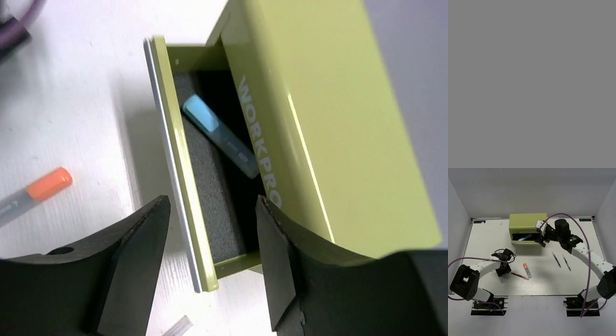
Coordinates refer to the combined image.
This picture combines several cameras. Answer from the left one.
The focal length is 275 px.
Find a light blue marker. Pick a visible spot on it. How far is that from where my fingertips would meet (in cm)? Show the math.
Where the fingertips would meet: pixel (212, 202), depth: about 14.9 cm
Light blue marker: pixel (218, 137), depth: about 31.3 cm
Forward = object depth - fingertip depth = 31.3 - 14.9 = 16.4 cm
Right of the fingertips: about 0.0 cm
Down from the fingertips: about -5.6 cm
Straight-line distance = sqrt(forward^2 + right^2 + down^2) = sqrt(16.4^2 + 0.0^2 + (-5.6)^2) = 17.3 cm
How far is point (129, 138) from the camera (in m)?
0.373
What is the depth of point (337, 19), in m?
0.261
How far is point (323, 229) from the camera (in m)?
0.217
